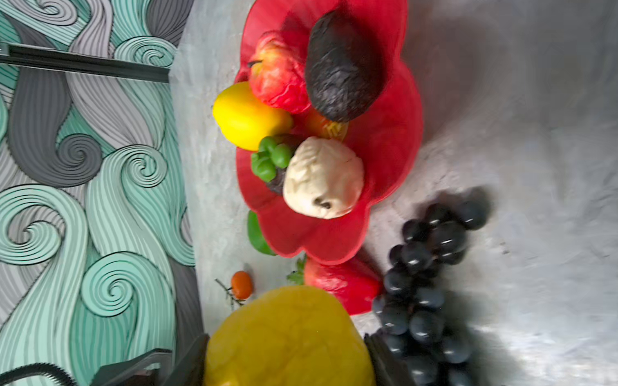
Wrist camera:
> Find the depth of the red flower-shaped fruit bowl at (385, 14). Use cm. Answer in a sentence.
The z-distance from the camera to the red flower-shaped fruit bowl at (385, 14) is 19.0 cm.
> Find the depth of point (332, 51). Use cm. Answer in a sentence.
The z-distance from the camera to point (332, 51) is 19.9 cm.
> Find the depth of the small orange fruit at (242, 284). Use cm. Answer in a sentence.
The z-distance from the camera to the small orange fruit at (242, 284) is 43.8 cm.
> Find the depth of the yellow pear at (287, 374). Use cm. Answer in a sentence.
The z-distance from the camera to the yellow pear at (287, 374) is 7.1 cm.
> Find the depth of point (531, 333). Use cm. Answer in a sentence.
The z-distance from the camera to point (531, 333) is 17.2 cm.
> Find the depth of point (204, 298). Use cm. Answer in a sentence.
The z-distance from the camera to point (204, 298) is 66.2 cm.
